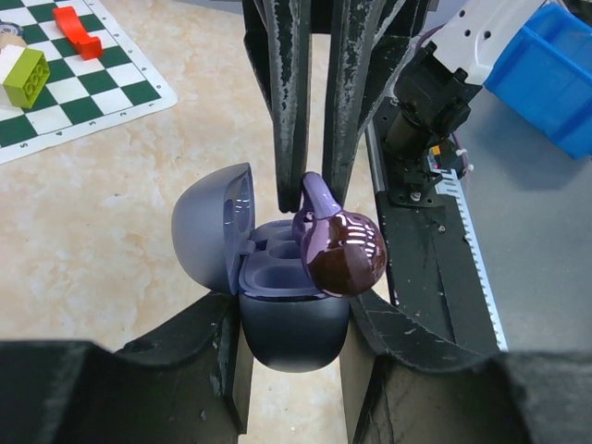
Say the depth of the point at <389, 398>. 49 mm
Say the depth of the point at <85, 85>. 491 mm
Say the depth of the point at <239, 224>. 110 mm
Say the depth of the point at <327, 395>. 374 mm
